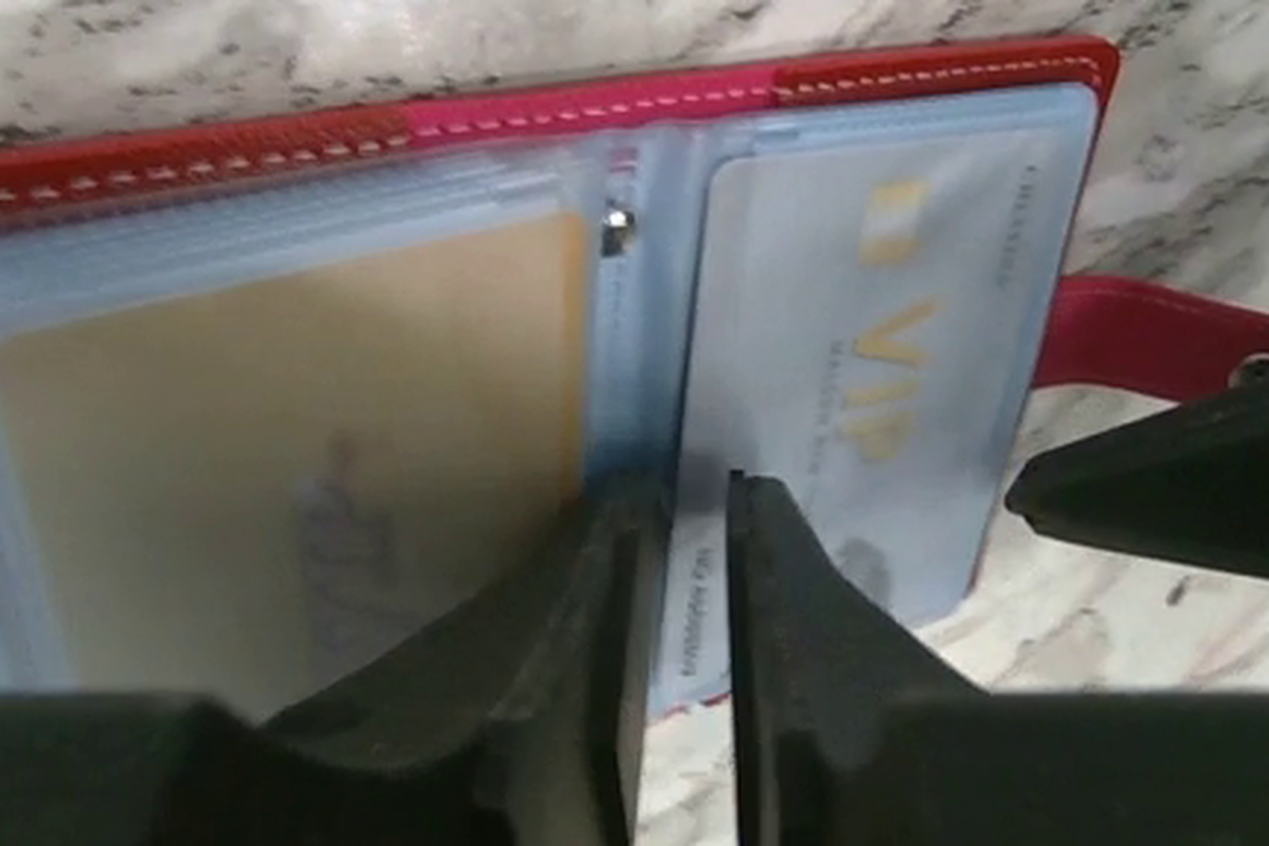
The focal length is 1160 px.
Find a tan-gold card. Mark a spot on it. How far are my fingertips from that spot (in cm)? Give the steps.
Where the fingertips would meet: pixel (689, 501), depth ≈ 14.9 cm
Tan-gold card: pixel (277, 471), depth ≈ 10.7 cm
Ahead = object depth - fingertip depth = 10.7 - 14.9 = -4.2 cm
Right of the fingertips ≈ -3.7 cm
Down from the fingertips ≈ -0.8 cm
Distance = √(ahead² + right² + down²) = √((-4.2)² + (-3.7)² + (-0.8)²) = 5.7 cm
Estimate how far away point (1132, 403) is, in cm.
22.6
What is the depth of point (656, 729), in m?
0.187
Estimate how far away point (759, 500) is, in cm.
12.7
